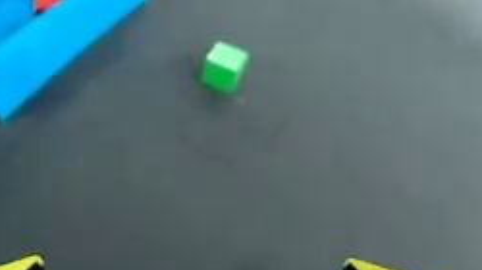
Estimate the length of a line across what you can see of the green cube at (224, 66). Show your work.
True size ≈ 4.3 cm
Endpoints: (216, 90), (233, 45)
Size in the image = √((233 - 216)² + (90 - 45)²) = 48 px
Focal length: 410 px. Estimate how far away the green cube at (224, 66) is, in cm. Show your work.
Depth = focal length × true size / size in the image = 410 × 4.3 / 48 = 36.7 cm
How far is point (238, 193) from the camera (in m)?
0.302
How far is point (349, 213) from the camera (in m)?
0.303
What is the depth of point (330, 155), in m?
0.338
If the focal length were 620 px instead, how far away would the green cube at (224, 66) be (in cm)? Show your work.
Depth = focal length × true size / size in the image = 620 × 4.3 / 48 = 55.5 cm
